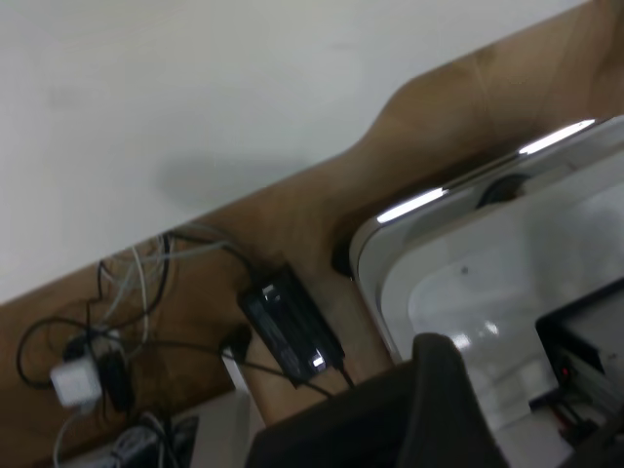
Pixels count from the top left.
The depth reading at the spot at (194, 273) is 48.2 centimetres.
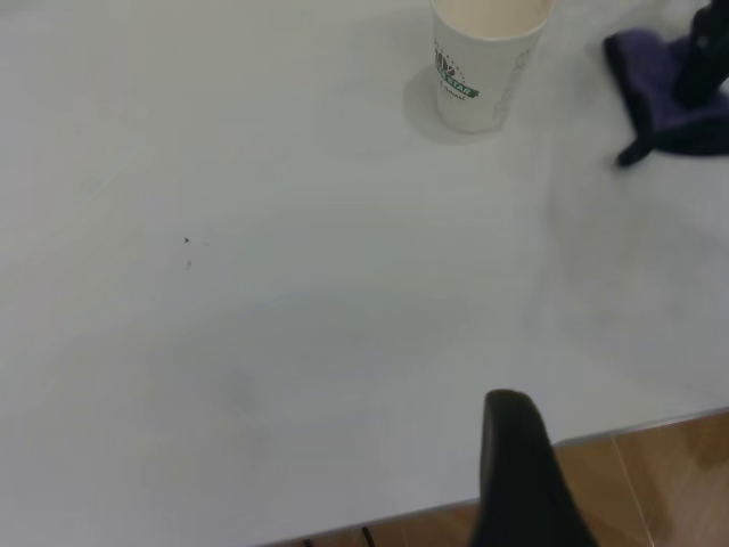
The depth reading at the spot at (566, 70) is 60.9 centimetres.
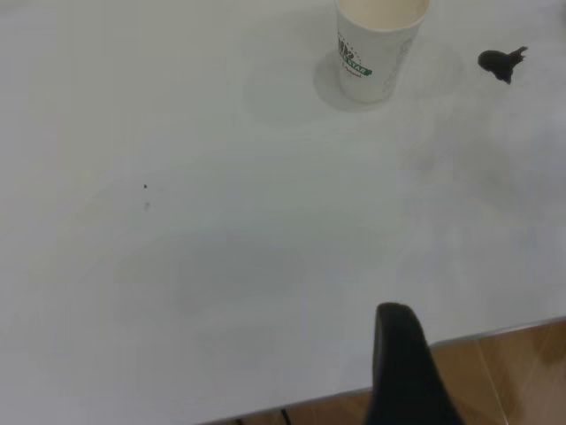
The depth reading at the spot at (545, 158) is 54.9 centimetres.
